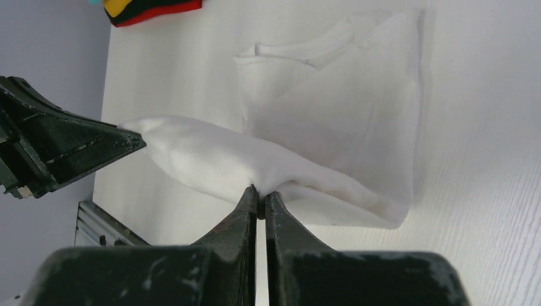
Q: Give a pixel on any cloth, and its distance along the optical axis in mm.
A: [254, 162], 147 mm
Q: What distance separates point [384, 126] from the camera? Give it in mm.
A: 304 mm.
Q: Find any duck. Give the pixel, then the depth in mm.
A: No duck visible.
